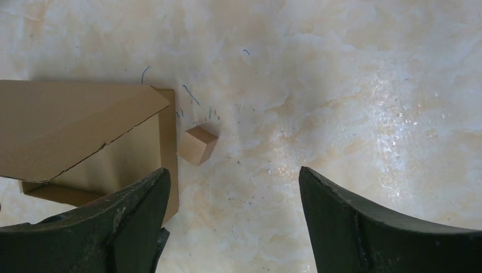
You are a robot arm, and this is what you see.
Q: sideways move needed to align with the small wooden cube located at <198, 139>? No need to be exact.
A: 0.03 meters left, more or less.
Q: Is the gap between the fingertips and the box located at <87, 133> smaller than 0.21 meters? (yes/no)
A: Yes
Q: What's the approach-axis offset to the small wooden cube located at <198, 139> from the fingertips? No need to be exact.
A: 0.06 meters or so.
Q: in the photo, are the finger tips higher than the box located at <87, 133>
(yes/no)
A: No.
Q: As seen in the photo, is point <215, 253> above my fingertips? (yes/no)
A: No.
